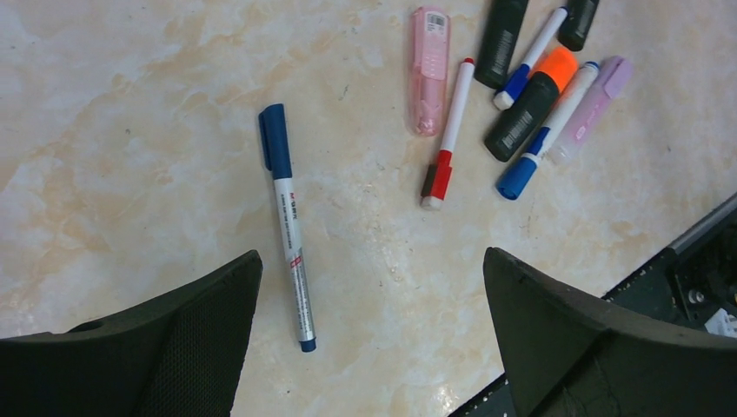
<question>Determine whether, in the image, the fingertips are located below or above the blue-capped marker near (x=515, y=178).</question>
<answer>In the image, the fingertips are below the blue-capped marker near (x=515, y=178).</answer>
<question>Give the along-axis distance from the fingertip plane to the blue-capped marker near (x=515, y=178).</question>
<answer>Depth-wise, along the approach, the blue-capped marker near (x=515, y=178) lies in front of the fingers by 4.4 inches.</answer>
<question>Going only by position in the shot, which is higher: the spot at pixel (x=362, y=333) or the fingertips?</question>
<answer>The fingertips are higher in the shot.</answer>
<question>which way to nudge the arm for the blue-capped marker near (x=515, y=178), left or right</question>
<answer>From the hand's current position, the blue-capped marker near (x=515, y=178) is to the right.</answer>
